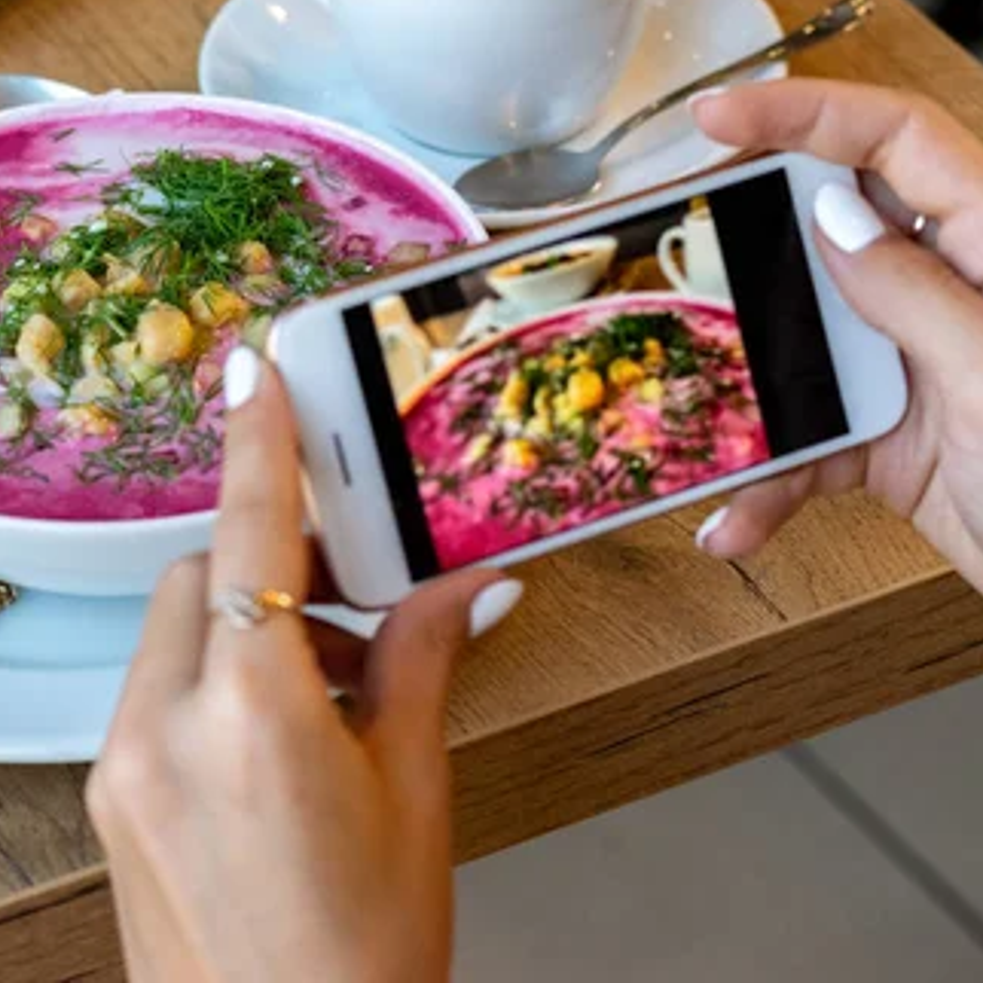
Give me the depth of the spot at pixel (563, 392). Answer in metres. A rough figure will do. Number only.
0.74

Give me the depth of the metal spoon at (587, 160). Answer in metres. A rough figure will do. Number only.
0.94

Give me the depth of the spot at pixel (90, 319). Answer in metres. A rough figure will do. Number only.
0.80

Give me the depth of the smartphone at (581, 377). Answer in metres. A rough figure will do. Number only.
0.74

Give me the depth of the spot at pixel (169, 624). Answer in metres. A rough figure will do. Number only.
0.69

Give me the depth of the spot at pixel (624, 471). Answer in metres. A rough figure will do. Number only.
0.75

